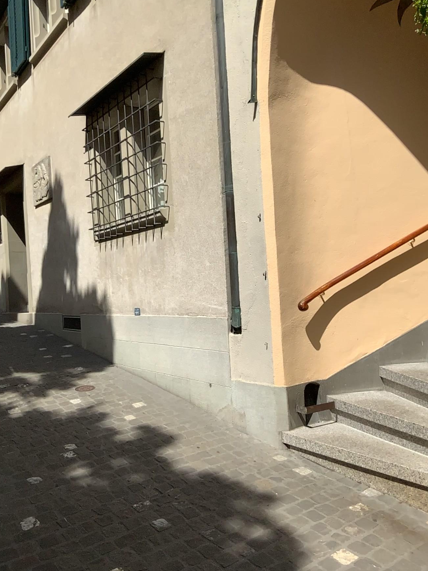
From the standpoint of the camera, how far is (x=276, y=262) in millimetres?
3701

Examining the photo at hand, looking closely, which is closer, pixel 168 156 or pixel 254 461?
pixel 254 461

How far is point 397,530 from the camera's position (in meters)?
2.61

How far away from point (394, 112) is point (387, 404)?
85.5 inches

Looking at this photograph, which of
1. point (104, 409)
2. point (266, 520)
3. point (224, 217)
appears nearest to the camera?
point (266, 520)

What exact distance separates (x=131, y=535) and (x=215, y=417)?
1646mm

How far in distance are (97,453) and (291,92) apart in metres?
2.87

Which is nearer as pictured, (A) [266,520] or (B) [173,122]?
(A) [266,520]

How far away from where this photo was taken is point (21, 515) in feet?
9.18

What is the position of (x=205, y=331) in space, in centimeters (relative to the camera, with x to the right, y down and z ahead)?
(-7, 37, 429)

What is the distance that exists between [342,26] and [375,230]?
1516mm

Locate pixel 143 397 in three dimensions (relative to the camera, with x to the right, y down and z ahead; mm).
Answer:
(-628, 1002, 4687)

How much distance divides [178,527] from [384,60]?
3.50 metres

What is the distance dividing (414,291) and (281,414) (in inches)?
53.7

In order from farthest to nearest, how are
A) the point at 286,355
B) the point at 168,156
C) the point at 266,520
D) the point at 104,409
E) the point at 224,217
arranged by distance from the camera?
1. the point at 168,156
2. the point at 104,409
3. the point at 224,217
4. the point at 286,355
5. the point at 266,520

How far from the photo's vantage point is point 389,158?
395cm

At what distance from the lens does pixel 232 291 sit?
398cm

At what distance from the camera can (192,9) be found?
4276 millimetres

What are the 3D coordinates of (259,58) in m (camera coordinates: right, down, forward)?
(0.31, -1.54, 3.57)

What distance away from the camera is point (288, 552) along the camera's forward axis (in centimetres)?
246

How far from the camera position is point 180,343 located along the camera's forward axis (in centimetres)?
459

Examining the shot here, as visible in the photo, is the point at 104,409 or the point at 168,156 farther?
the point at 168,156

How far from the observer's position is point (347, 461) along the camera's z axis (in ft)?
10.4
